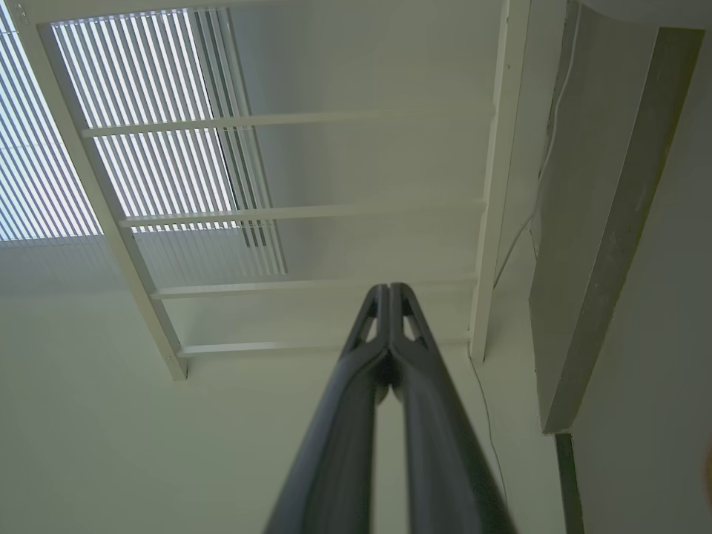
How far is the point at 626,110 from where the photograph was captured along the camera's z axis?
1.845 feet

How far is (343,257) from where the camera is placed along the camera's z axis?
1.108 m

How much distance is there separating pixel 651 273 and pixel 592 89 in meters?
0.367

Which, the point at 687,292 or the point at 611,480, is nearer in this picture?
the point at 687,292

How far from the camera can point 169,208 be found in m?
0.945

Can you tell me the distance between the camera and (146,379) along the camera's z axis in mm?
1125

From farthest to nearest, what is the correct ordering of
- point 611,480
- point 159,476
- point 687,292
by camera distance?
1. point 159,476
2. point 611,480
3. point 687,292

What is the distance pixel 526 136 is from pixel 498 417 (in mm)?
760

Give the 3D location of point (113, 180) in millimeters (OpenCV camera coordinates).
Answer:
(-586, -210, 900)

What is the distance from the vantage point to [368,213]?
798 millimetres

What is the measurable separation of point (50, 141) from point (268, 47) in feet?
2.353

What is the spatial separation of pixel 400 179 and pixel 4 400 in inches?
55.13

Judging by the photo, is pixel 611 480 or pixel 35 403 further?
pixel 35 403

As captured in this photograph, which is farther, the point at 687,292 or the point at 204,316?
the point at 204,316

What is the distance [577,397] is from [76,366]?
4.798 ft

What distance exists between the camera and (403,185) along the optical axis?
3.305 ft

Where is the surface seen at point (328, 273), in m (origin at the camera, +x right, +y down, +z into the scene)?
(-0.082, 0.020, 1.128)

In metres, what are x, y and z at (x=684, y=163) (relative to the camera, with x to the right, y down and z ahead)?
(0.528, -0.167, 0.533)

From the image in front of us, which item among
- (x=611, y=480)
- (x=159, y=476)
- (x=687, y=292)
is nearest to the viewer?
(x=687, y=292)

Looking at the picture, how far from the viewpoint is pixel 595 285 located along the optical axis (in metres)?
0.706

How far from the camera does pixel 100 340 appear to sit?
1179 mm

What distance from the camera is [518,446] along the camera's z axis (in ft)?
3.135

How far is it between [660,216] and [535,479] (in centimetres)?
74.8
